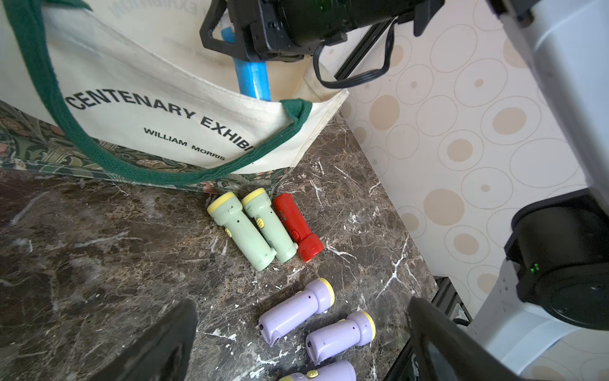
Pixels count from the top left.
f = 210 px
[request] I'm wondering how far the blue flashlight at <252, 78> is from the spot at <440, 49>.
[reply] 61.4 cm
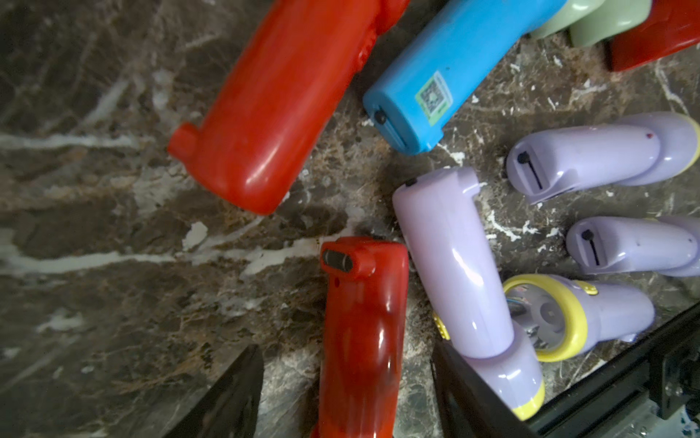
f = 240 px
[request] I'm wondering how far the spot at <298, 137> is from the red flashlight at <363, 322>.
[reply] 7.1 cm
